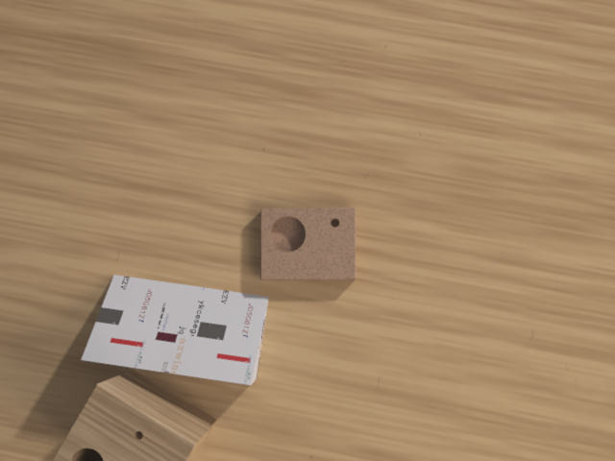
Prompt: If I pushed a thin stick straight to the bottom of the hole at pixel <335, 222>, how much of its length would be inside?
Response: roughly 0.2 inches

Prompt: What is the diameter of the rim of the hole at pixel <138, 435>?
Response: roughly 0.2 inches

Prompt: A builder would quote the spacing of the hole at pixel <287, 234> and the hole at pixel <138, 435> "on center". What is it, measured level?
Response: roughly 5.3 inches

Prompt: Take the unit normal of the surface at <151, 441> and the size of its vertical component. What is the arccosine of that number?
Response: roughly 0 degrees

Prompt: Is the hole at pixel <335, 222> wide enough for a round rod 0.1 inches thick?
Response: yes

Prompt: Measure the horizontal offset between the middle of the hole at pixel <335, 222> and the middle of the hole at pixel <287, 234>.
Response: roughly 1.2 inches

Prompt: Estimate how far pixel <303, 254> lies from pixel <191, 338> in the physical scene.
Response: roughly 3.4 inches

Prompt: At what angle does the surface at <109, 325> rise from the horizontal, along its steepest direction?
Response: roughly 31 degrees

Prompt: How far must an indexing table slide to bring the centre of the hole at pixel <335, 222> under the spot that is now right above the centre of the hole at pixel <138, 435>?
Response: roughly 6.3 inches

